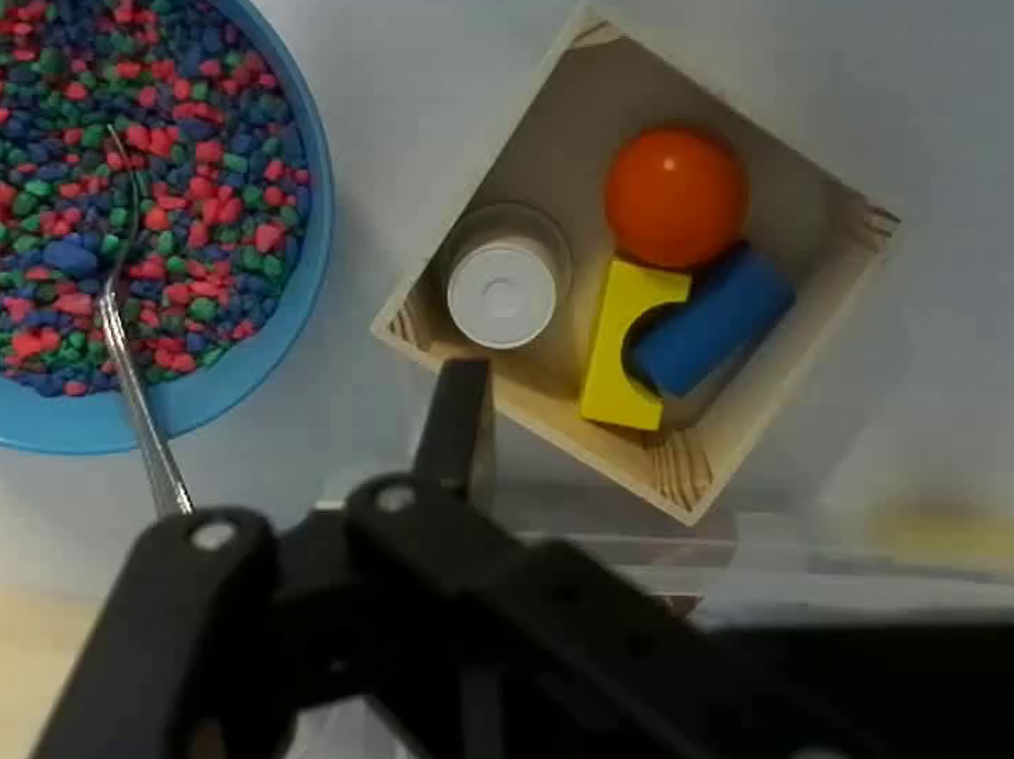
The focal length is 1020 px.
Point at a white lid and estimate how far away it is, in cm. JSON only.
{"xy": [502, 280], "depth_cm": 36.1}
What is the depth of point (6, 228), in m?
0.354
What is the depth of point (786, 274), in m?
0.390
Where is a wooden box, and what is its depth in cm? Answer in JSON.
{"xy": [614, 89], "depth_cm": 37.5}
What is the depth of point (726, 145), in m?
0.369
